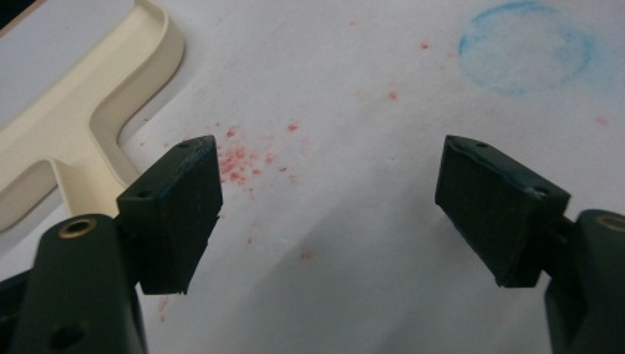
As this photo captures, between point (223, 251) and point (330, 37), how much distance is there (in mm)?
116

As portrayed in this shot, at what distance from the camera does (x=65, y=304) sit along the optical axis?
5.2cm

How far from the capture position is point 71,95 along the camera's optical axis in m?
0.215

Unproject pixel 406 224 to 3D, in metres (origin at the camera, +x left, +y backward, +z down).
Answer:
(-0.032, -0.111, 0.016)

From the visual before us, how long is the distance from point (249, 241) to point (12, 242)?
143 millimetres

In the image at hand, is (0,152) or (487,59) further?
(0,152)

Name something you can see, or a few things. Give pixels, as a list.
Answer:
- blue chalk ring [525,47]

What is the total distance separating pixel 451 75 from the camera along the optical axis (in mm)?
131

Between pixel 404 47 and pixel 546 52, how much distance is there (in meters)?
0.054

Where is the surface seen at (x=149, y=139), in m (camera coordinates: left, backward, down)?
(0.088, -0.173, -0.021)

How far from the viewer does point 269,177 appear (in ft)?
0.450

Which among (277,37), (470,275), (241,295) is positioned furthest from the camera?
(277,37)

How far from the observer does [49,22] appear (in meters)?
0.285

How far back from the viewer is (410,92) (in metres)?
0.134

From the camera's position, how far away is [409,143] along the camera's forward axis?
12.4cm

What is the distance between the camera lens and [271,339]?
4.25 inches

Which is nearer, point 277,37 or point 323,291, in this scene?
point 323,291

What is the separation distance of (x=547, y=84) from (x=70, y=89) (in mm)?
276
